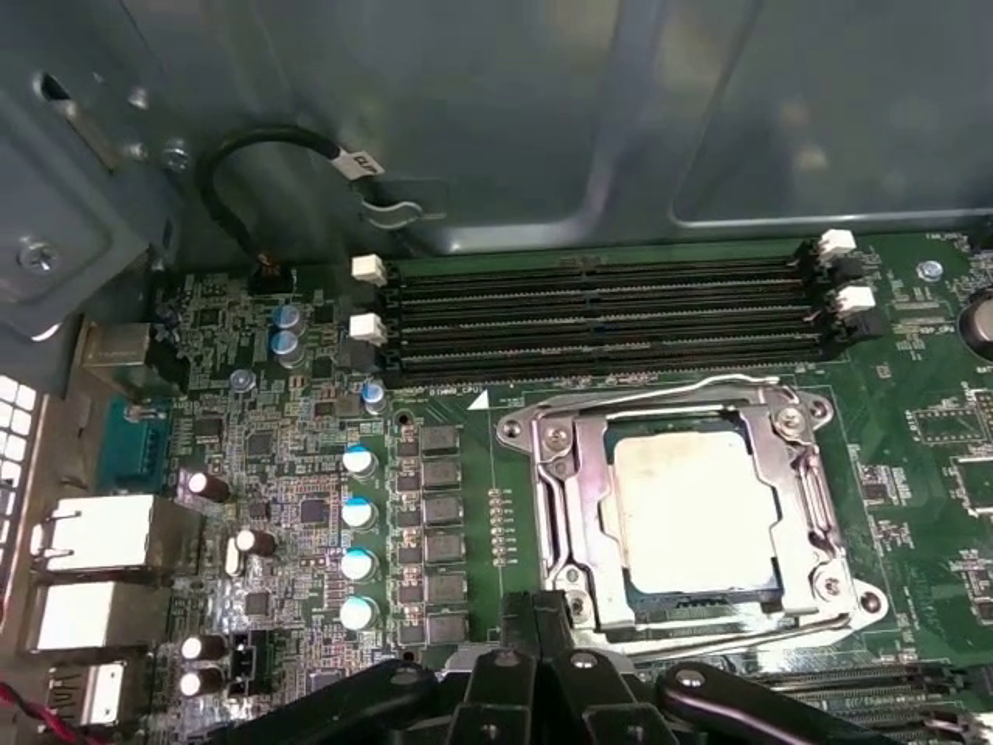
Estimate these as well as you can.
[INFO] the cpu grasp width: 49 millimeters.
